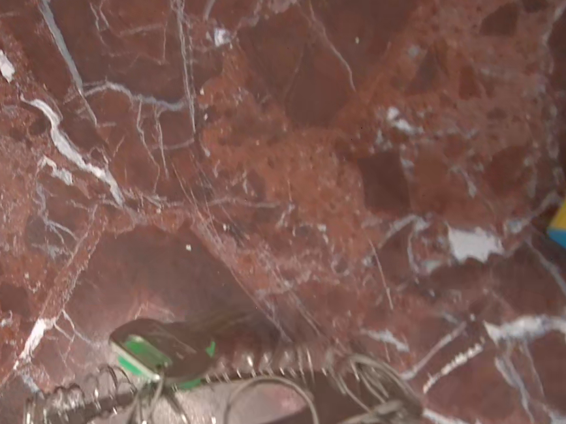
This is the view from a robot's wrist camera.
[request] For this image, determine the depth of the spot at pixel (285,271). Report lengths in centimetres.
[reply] 26.1 centimetres
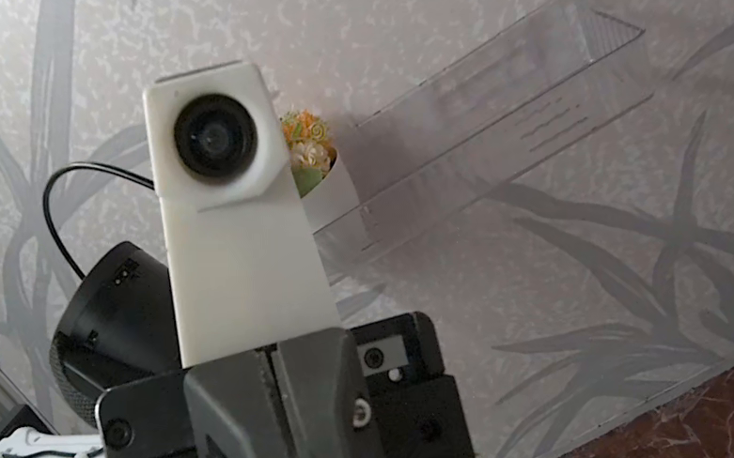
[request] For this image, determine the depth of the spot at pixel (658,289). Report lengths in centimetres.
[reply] 73.9 centimetres
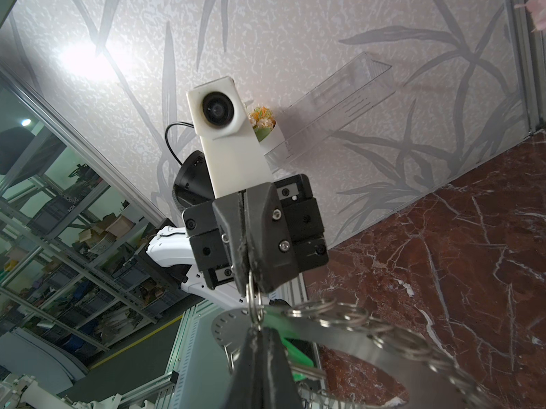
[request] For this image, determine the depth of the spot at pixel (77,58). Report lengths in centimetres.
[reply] 53.0 centimetres
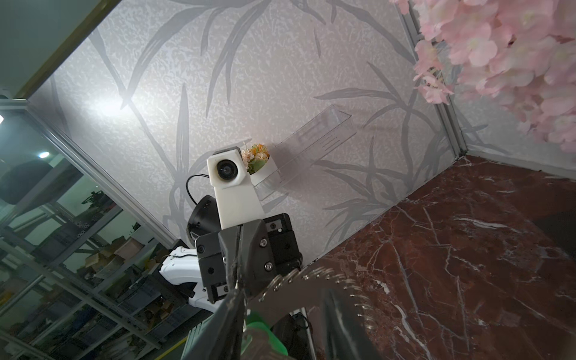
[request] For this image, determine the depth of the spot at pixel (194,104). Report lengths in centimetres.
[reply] 61.9 centimetres
